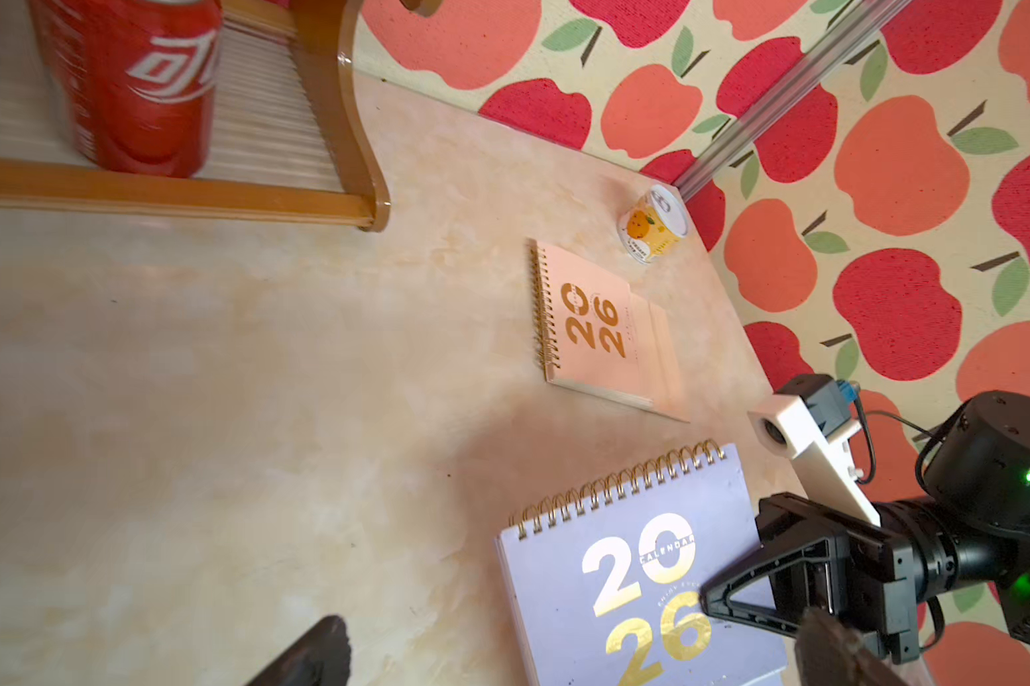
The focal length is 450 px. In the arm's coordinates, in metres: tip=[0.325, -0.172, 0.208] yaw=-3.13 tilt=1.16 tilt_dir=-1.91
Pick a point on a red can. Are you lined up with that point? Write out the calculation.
Red can: at (130, 48)
Where the gripper would land if lowered vertically: (328, 665)
Gap right in the picture ≈ -0.159 m
Gap up in the picture ≈ 0.207 m
Picture right, in the arm's axes = (cos(yaw), sin(yaw)) = (cos(-3.13), sin(-3.13)) = (-1.000, -0.012)
Picture up, in the arm's axes = (-sin(yaw), cos(yaw)) = (0.012, -1.000)
Move = gap right × picture right + gap up × picture up = -0.159 × (-1.000, -0.012) + 0.207 × (0.012, -1.000) = (0.161, -0.205) m
Goal = tip + move = (0.325, -0.172) + (0.161, -0.205) = (0.486, -0.377) m
Distance to move = √(0.161² + (-0.205)²) = 0.261 m
Lined up (within 0.02 m)? 0.261 ≥ 0.02, so no
